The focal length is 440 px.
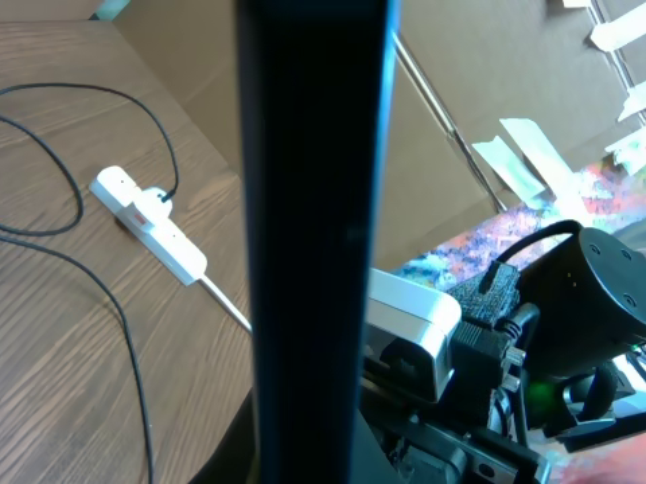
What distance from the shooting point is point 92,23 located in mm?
803

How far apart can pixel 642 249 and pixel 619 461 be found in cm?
60.0

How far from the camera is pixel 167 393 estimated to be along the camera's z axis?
53.1 cm

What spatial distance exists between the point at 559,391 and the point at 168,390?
44.3 centimetres

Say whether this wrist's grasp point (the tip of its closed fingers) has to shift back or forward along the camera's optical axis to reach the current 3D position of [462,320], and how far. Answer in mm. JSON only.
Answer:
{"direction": "forward", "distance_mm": 57}

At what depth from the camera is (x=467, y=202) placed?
0.970 meters

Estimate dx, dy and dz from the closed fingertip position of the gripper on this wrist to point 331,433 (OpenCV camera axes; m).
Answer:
(0.006, -0.009, -0.038)

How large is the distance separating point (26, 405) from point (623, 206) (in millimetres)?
1123

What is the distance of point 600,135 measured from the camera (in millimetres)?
892

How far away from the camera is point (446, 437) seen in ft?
0.588

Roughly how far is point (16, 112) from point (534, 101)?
883mm

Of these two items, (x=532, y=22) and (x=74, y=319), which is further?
(x=532, y=22)

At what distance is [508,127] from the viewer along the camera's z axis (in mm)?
897

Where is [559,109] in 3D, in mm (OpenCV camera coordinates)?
(464, -261, 875)

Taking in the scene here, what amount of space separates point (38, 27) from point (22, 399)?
58.9 cm

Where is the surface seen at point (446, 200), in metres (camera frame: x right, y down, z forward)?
(0.269, -0.090, 0.972)

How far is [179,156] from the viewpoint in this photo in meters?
0.824

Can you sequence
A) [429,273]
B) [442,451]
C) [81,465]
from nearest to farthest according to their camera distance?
1. [442,451]
2. [81,465]
3. [429,273]

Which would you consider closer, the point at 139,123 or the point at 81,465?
the point at 81,465

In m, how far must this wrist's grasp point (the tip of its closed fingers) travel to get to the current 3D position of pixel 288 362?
0.046

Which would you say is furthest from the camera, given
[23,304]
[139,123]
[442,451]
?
[139,123]

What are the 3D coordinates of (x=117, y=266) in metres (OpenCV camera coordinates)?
(-0.271, 0.033, 0.565)

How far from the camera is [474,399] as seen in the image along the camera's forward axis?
166 mm

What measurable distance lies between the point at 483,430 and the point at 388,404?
0.128ft

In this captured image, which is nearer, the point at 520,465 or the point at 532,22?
the point at 520,465

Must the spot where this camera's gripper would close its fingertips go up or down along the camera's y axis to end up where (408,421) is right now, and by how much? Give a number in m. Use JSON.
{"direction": "down", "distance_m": 0.040}

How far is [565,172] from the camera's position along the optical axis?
93.0 centimetres
